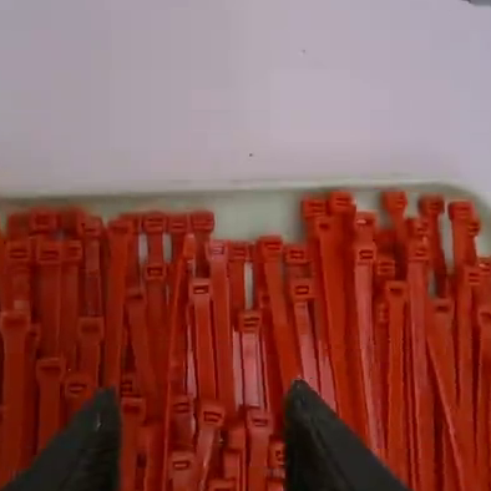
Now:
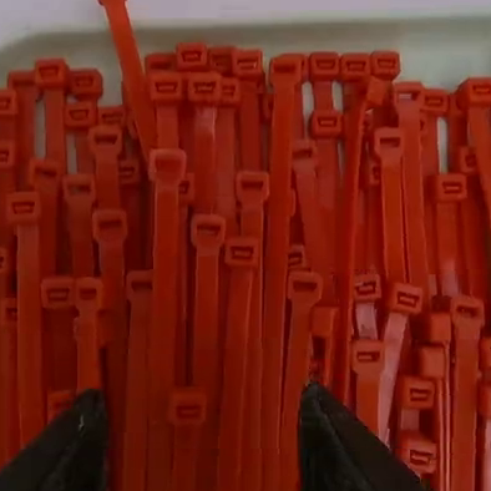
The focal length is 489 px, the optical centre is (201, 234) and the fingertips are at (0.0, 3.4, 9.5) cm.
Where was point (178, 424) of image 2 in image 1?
out of view
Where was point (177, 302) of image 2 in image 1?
[24, 430]
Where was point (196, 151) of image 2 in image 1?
[43, 304]
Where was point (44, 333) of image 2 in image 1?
out of view
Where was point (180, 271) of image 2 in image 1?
[27, 405]
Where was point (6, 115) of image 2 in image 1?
out of view
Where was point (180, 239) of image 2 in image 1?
[27, 378]
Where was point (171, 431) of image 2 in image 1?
out of view
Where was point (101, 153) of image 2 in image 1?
out of view
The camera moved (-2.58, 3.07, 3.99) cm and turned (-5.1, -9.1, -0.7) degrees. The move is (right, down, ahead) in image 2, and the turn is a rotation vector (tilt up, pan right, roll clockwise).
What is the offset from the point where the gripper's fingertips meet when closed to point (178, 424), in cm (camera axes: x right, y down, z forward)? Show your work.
In image 1: out of view, so can't triangulate
Estimated depth ≈ 12.2 cm
Right of the camera = (x − centre x) × depth ÷ focal length = (178 − 201) × 12.2 ÷ 489 = -0.6 cm
Down from the camera = (y − centre y) × depth ÷ focal length = (424 − 234) × 12.2 ÷ 489 = 4.7 cm
From the fingertips = (right, down, depth) − fingertips = (-0.6, 4.7, 12.2) − (0.0, 3.4, 9.5) = (-0.6, 1.3, 2.7) cm
Would closing now pinch that exact spot? no
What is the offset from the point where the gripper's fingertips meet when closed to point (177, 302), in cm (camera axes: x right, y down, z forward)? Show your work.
In image 1: (24, 430)
Lens distortion: small
With the camera's turn undone = (24, 430) rotated by (5.1, 9.1, 0.7) degrees = (110, 372)
Parallax in y = 372 − 302 = 70 px
Pixels from centre = 372 − 234 = 138 px
Depth = (focal length × move down − pixels from centre × move ahead) ÷ parallax = (489 × 3.07 − 138 × 3.99) ÷ 70 = (1501.23 − 550.62) ÷ 70 = 950.61 ÷ 70 = 13.6 cm
Right of the camera = (x − centre x) × depth ÷ focal length = (177 − 201) × 13.6 ÷ 489 = -0.7 cm
Down from the camera = (y − centre y) × depth ÷ focal length = (302 − 234) × 13.6 ÷ 489 = 1.9 cm
From the fingertips = (right, down, depth) − fingertips = (-0.7, 1.9, 13.6) − (0.0, 3.4, 9.5) = (-0.7, -1.5, 4.1) cm
Would closing now pinch that exact spot? no
